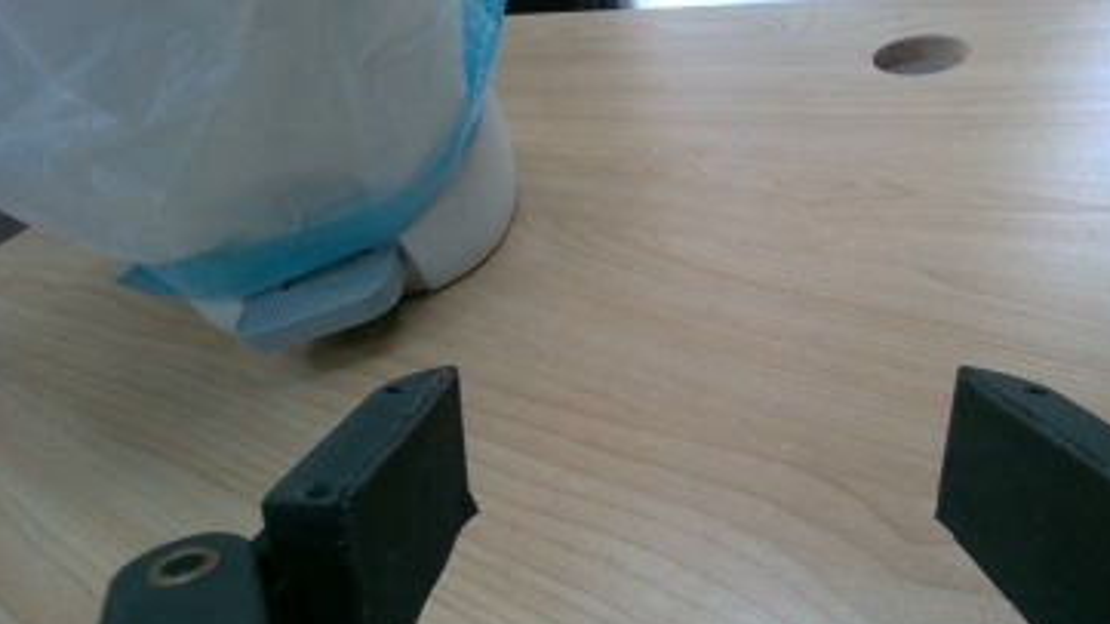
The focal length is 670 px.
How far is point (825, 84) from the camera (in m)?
0.364
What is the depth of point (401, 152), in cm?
25.3
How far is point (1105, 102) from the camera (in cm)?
29.5
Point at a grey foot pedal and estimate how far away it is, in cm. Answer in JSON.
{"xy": [309, 308], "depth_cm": 26.8}
